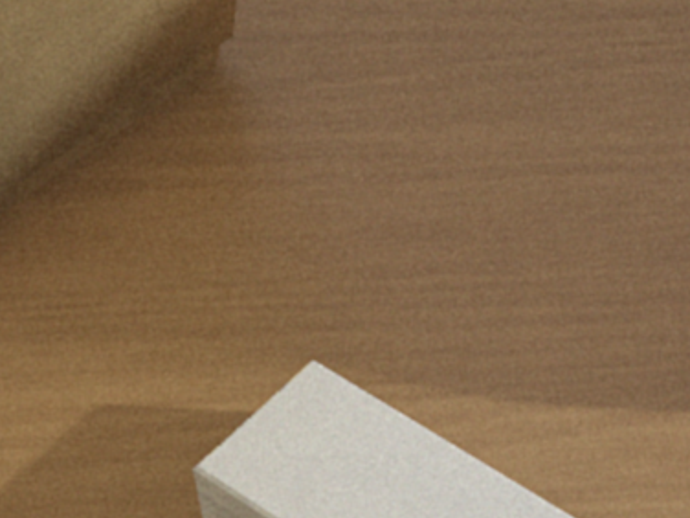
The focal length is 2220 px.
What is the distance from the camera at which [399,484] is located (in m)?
0.490

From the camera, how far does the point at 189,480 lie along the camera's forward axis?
52.3cm

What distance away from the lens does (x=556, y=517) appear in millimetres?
480

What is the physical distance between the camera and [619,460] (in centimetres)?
51.7

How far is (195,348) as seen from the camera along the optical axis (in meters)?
0.552
